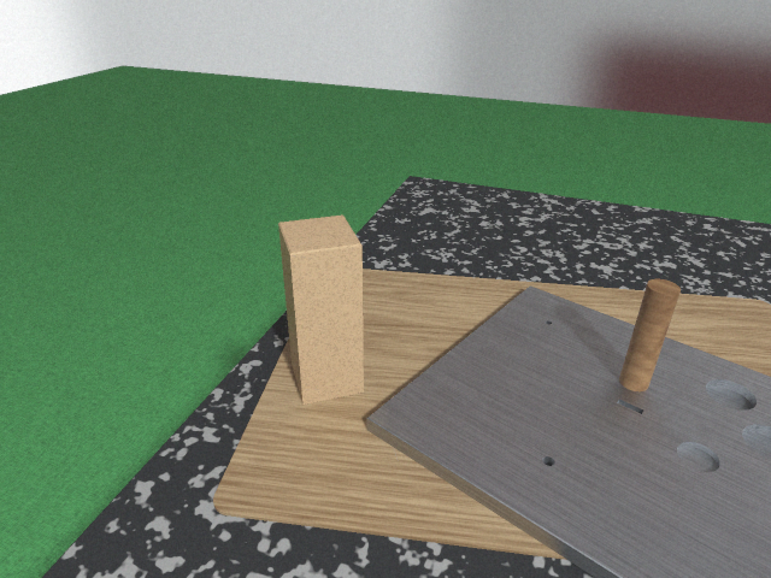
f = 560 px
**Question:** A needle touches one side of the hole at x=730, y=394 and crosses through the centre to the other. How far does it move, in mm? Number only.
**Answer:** 26

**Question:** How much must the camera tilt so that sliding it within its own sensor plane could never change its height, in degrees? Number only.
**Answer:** 59

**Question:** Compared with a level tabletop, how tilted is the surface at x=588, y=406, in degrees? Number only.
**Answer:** 0

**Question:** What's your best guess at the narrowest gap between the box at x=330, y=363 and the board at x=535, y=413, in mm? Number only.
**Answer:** 21

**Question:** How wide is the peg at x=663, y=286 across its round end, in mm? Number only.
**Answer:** 16

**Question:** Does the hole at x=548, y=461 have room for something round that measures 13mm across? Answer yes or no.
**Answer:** No

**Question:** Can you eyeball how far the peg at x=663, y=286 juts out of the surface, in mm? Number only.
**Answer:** 66

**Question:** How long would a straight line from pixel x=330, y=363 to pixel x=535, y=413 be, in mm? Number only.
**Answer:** 116

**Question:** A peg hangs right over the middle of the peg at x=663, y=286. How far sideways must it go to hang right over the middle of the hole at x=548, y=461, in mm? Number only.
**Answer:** 89

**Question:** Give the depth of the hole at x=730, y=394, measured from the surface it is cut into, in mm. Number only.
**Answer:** 6

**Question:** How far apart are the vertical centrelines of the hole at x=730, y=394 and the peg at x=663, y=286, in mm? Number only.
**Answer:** 53

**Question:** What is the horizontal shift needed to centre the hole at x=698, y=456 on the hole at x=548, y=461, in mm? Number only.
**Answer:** 77

